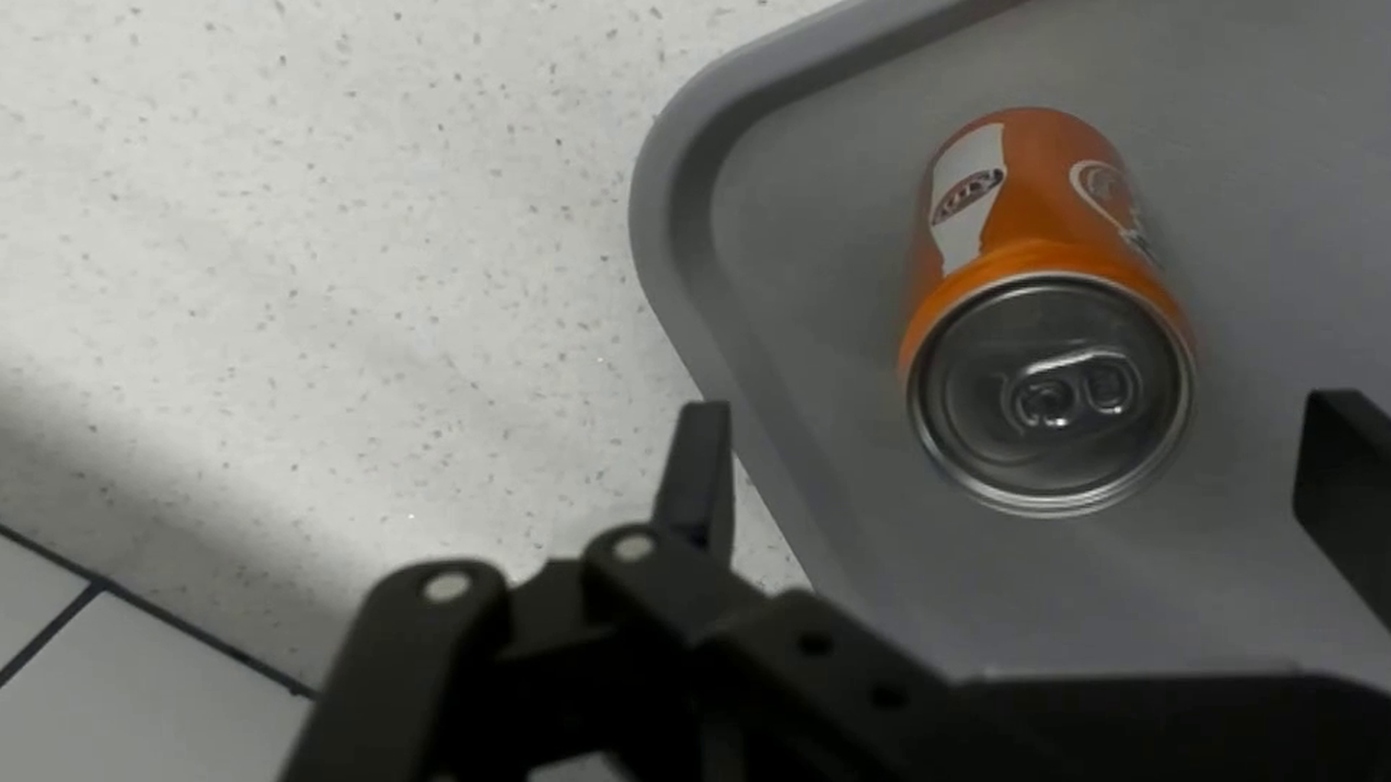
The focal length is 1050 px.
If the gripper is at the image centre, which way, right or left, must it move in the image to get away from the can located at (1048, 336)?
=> left
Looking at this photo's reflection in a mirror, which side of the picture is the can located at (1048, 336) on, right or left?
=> left
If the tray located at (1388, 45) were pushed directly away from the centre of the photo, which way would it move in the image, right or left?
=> right
